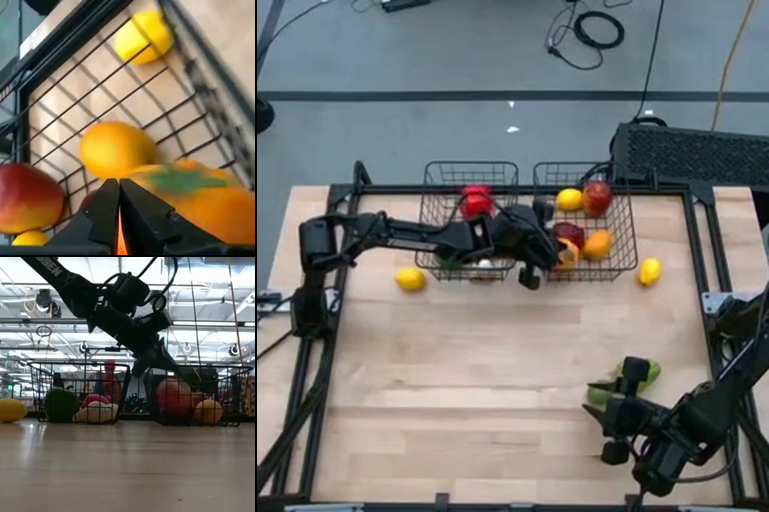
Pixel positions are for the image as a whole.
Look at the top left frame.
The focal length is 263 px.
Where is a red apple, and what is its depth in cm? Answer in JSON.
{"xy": [22, 194], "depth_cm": 24.0}
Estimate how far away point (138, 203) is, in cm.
8.2
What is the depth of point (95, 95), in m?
0.327
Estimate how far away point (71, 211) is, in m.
0.281
